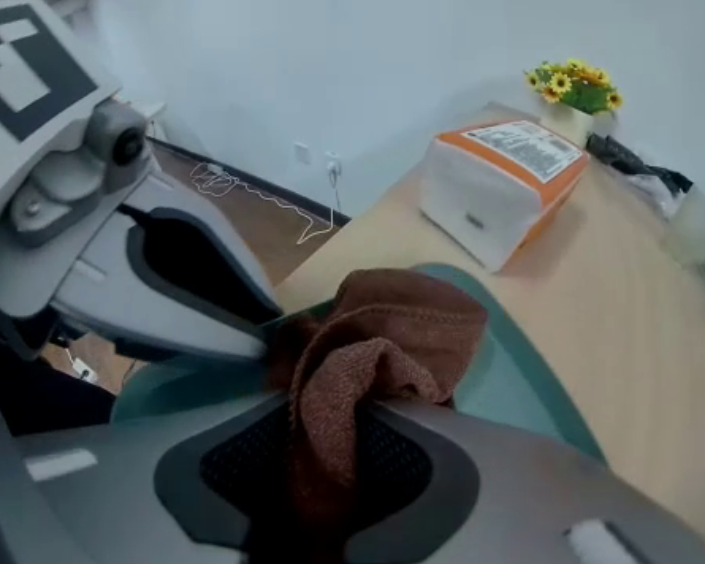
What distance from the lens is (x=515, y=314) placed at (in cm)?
15.7

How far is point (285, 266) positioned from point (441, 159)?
1127 millimetres

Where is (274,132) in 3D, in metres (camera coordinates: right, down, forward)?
(-0.402, -0.804, 1.101)

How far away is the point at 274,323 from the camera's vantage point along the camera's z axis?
0.133 m

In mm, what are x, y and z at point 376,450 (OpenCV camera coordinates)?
(10, 61, 77)

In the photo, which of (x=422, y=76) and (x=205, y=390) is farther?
(x=422, y=76)

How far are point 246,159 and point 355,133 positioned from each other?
94.3 cm

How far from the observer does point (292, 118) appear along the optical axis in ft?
3.212

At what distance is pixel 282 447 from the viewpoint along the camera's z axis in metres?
0.082

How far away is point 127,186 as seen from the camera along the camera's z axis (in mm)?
74

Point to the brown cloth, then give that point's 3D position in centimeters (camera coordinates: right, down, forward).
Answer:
[374, 344], at (0.9, 2.6, 9.7)

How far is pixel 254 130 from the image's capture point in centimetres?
117.5

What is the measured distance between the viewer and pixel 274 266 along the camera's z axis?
120.8cm

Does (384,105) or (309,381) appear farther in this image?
(384,105)

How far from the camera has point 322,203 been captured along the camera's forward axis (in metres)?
1.281

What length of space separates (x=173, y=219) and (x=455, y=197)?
186 mm

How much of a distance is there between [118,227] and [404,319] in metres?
0.132

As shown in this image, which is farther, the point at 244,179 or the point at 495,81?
the point at 244,179
